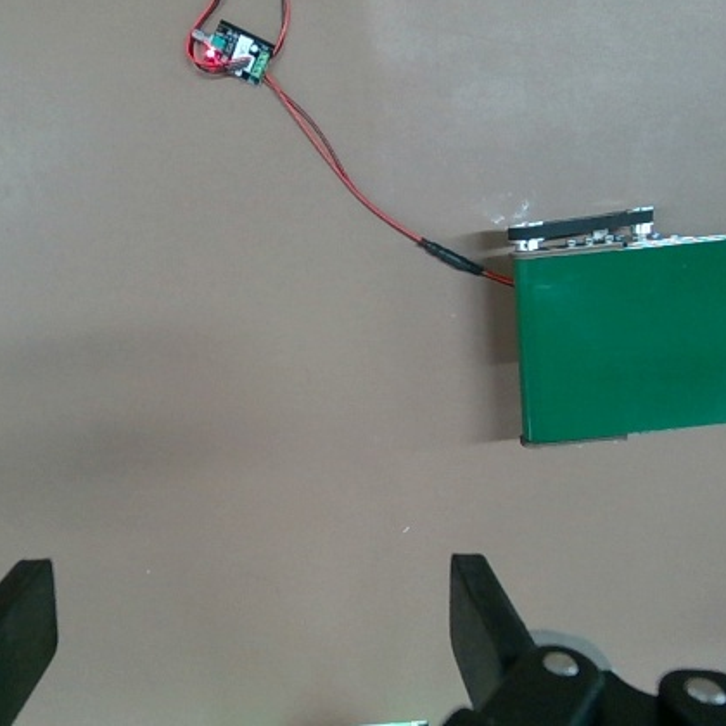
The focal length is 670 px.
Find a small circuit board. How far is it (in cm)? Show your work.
Pixel: (230, 42)
Edges: (209, 37), (266, 66)
Size in pixels = sqrt((266 - 209)^2 + (66 - 37)^2) = 64 px
Real size ≈ 5.2 cm
Depth = focal length * real size / size in pixels = 670 * 5.2 / 64 = 54.4 cm
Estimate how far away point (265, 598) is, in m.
0.643
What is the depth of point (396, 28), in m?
0.544
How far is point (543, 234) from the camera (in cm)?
51.0
